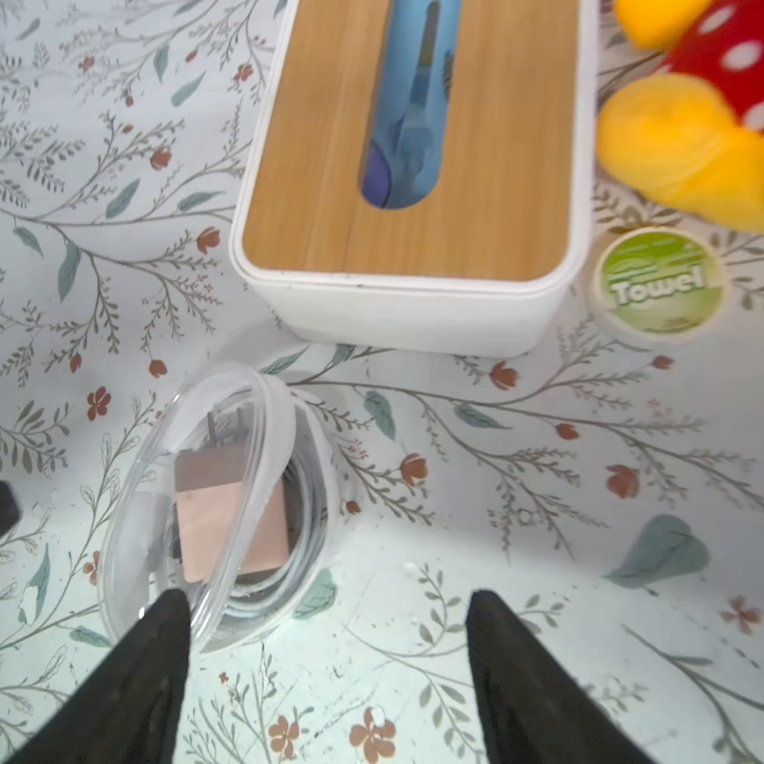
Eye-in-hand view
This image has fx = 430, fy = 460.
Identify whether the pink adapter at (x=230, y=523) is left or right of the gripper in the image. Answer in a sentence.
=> In this image, the pink adapter at (x=230, y=523) sits on the gripper's left.
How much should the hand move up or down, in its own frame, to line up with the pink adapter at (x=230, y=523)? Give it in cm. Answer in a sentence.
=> The up/down offset of the pink adapter at (x=230, y=523) from the tool axis, in gripper coordinates, is 2.9 centimeters down.
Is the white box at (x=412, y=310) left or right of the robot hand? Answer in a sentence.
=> Aligning the TCP with the white box at (x=412, y=310) requires a shift to the right.
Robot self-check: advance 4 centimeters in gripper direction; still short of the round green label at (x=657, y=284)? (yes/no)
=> yes
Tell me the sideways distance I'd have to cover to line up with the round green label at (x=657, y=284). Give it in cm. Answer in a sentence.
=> Centering the tool tip on the round green label at (x=657, y=284) calls for a sideways translation of 12.8 centimeters right.
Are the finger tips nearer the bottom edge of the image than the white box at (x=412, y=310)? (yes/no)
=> Yes.
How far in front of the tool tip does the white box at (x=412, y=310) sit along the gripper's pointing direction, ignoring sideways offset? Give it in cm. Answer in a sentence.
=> Along the tool axis, the white box at (x=412, y=310) sits beyond the tool tip by 8.4 centimeters.
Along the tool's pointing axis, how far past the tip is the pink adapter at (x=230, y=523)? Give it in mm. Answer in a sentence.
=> Projected onto the approach axis, the distance from the fingertips to the pink adapter at (x=230, y=523) comes to 56 millimeters.
